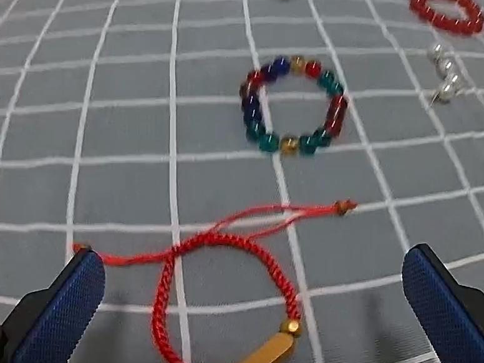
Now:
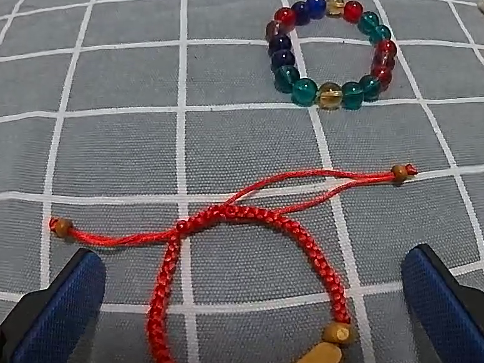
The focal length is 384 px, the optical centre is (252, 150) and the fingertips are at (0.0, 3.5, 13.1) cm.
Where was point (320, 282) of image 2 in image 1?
[278, 289]
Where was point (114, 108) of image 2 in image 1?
[119, 156]
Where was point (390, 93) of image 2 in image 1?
[340, 140]
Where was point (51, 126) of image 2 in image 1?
[69, 170]
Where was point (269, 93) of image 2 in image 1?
[242, 144]
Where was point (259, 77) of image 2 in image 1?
[233, 130]
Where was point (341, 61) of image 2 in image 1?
[300, 115]
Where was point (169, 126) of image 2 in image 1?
[164, 171]
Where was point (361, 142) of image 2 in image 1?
[313, 182]
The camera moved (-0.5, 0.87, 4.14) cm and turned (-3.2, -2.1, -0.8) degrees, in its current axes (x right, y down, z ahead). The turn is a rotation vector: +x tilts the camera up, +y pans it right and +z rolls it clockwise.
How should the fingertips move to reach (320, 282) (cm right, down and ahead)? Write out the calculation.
In image 1: (278, 289)
Lens distortion: small
Corrected for the turn = (278, 289) rotated by (3.2, 2.1, 0.8) degrees = (290, 266)
Disparity in x = 290 - 320 = -30 px
Pixels from centre = 290 - 252 = 38 px
Depth = (focal length * move right - pixels from centre * move ahead) / disparity = (384 * (-0.5) - 38 * 4.14) / (-30) = (-192 - 157.32) / (-30) = -349.32 / (-30) = 11.6 cm
Right of the camera: about 2.2 cm
Down from the camera: about 4.2 cm
From the fingertips = (right, down, depth) - fingertips = (2.2, 4.2, 11.6) - (0.0, 3.5, 13.1) = (2.2, 0.7, -1.5) cm
Between the fingers? maybe
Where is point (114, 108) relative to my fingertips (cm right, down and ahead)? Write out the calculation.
In image 1: (119, 156)
Lens distortion: too large to triangulate
Depth: about 14.3 cm
Right of the camera: about -5.4 cm
Down from the camera: about -1.6 cm
From the fingertips = (right, down, depth) - fingertips = (-5.4, -1.6, 14.3) - (0.0, 3.5, 13.1) = (-5.4, -5.1, 1.2) cm
Between the fingers? no
